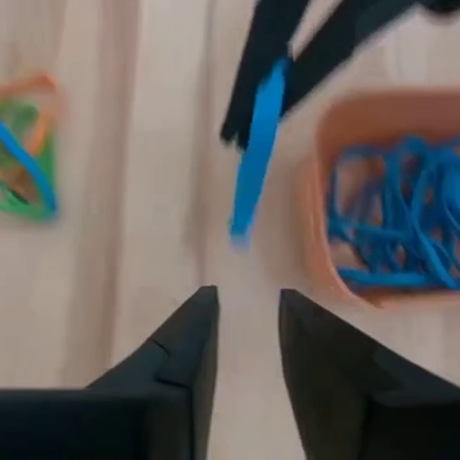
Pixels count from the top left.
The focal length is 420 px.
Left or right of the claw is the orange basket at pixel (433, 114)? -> Going by the photo, right.
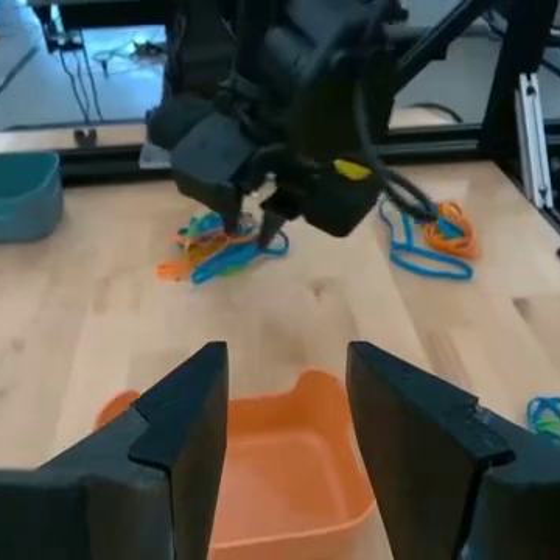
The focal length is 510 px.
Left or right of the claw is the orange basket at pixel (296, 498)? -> Going by the photo, right.
